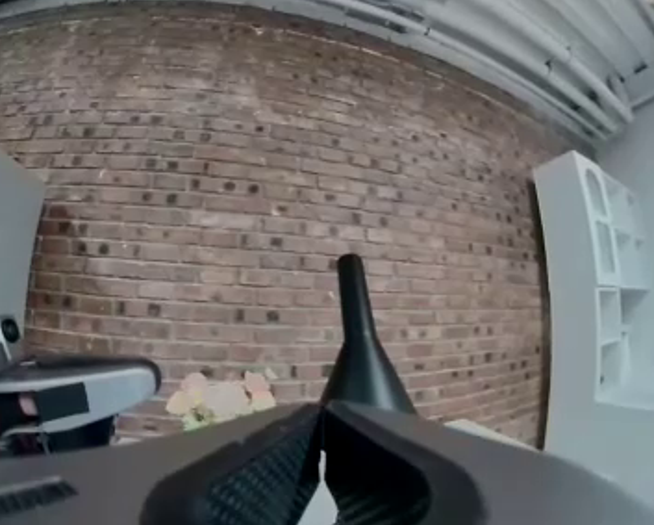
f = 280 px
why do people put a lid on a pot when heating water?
it keeps the heat in so the water boils faster.
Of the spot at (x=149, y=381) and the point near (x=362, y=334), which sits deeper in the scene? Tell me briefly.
The point near (x=362, y=334).
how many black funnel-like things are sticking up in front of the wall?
just one
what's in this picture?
a gripper's view of a brick wall, with a black cone-shaped object in front, some pale pink and cream flowers, and a white shelf unit on the right.
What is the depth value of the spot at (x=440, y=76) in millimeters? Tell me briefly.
Depth: 1307 mm.
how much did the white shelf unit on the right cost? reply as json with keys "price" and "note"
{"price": null, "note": "can't tell the price from a photo"}
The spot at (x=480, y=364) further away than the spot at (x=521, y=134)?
nope
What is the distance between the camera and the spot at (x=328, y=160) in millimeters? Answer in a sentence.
I'd say 1005 mm.
